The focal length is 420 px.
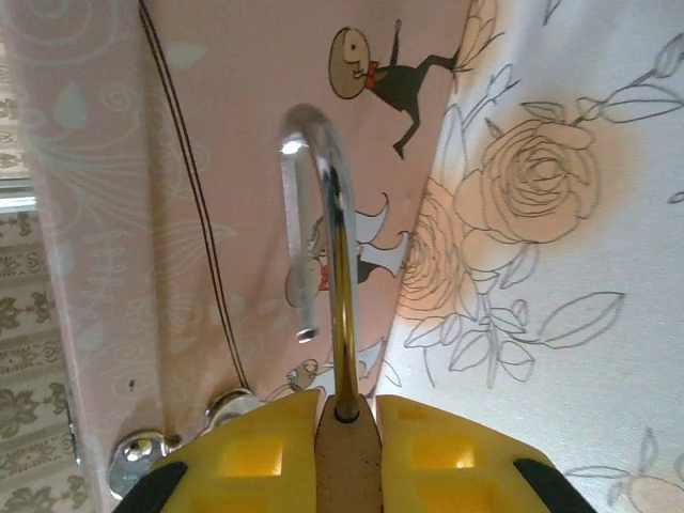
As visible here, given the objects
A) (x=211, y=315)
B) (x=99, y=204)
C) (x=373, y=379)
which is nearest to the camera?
(x=99, y=204)

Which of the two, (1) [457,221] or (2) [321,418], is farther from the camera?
(1) [457,221]

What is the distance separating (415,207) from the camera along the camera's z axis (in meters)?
0.113

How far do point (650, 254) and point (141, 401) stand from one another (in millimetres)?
100

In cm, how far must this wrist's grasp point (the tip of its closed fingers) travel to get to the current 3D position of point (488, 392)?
3.9

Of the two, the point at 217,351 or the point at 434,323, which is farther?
the point at 434,323

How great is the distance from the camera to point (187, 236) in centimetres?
7.4

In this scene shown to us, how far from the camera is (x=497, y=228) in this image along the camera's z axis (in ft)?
0.321

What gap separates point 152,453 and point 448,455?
6.2 centimetres

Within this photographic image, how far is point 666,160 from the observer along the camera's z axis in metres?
0.070

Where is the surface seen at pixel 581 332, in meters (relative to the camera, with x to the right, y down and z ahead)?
(0.049, 0.016, 0.086)

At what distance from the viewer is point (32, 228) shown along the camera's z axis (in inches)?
25.98

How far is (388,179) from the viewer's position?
0.101 metres

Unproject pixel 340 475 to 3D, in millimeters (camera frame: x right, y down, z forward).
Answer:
(-1, 36, 69)

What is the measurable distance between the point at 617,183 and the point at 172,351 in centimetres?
9.1

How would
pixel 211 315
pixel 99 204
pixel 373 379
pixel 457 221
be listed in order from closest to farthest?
pixel 99 204, pixel 211 315, pixel 457 221, pixel 373 379

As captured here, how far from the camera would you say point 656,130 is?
0.070m

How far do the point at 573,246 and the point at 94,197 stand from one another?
87 millimetres

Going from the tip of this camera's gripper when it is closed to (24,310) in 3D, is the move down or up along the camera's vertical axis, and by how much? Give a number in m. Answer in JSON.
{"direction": "down", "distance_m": 0.047}

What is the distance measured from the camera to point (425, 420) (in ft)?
0.248

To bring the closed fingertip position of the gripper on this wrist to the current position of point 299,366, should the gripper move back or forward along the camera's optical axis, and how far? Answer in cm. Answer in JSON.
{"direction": "forward", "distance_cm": 1.8}

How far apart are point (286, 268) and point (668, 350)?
2.93 inches

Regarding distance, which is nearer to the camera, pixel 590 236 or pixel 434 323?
pixel 590 236

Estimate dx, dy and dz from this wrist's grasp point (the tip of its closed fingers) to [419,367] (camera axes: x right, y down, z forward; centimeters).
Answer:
(2.1, -0.2, 3.3)

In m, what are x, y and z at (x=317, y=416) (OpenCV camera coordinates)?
(-0.005, 0.031, 0.081)

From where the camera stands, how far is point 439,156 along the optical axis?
0.354 feet
